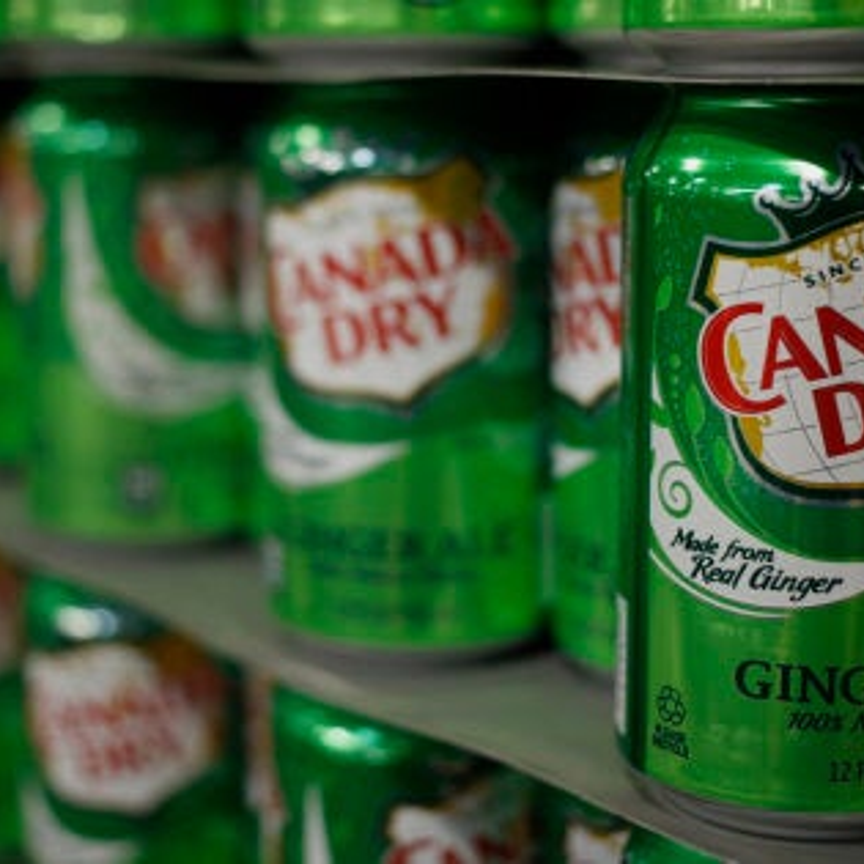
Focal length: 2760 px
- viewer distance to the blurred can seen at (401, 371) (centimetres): 55.6
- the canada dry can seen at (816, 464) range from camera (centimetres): 46.3
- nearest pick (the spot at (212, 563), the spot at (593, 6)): spot at (593, 6)
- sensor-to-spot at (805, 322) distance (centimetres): 46.0
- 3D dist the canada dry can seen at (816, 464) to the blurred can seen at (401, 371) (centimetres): 11.6
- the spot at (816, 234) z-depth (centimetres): 45.7
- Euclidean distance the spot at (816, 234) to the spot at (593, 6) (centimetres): 8.1
